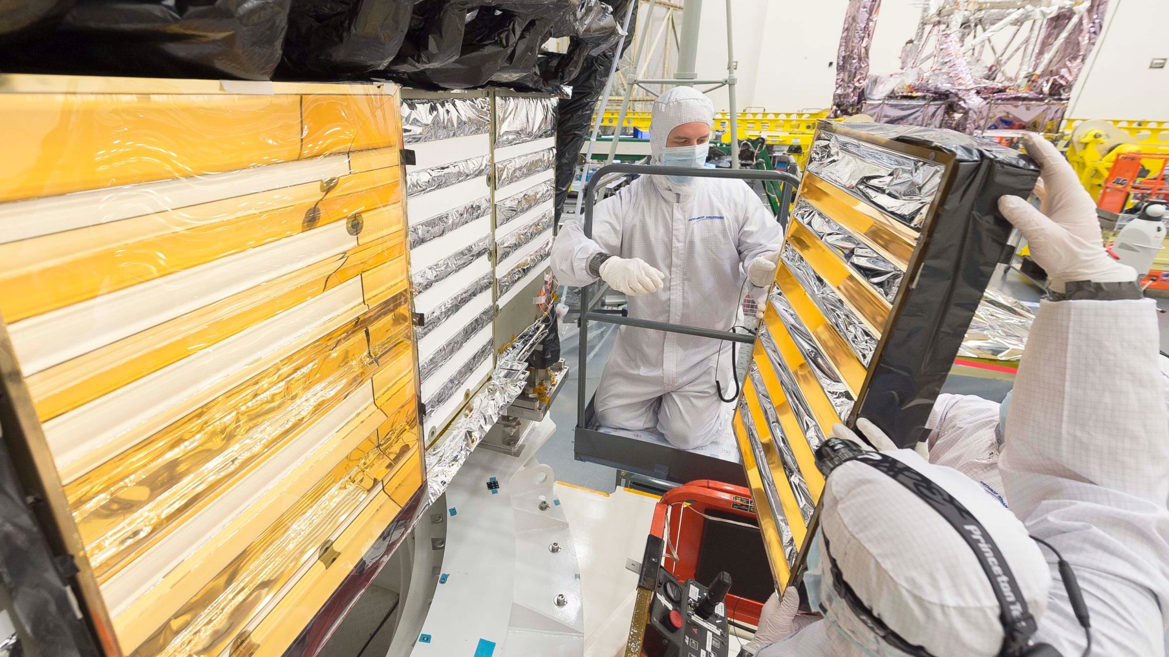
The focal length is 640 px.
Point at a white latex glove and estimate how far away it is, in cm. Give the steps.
Location: (1062, 224)
Edge pixels: (1022, 137), (1091, 280)
Size in pixels = sqrt((1091 - 1022)^2 + (280 - 137)^2) = 159 px
True size: about 19.0 cm
Distance from the camera = focal length * true size / size in pixels = 640 * 19.0 / 159 = 76.5 cm
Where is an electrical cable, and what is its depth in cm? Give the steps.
Location: (734, 350)
Edge pixels: (723, 403), (744, 265)
Size in pixels = sqrt((744 - 723)^2 + (403 - 265)^2) = 140 px
True size: about 38.5 cm
Distance from the camera = focal length * true size / size in pixels = 640 * 38.5 / 140 = 176.0 cm
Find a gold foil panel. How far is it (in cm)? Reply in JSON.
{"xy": [208, 378], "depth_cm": 67.2}
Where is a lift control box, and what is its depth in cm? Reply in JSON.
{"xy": [686, 629], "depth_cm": 115.9}
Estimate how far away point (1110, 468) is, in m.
0.756
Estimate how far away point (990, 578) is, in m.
0.636
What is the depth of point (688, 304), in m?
1.798
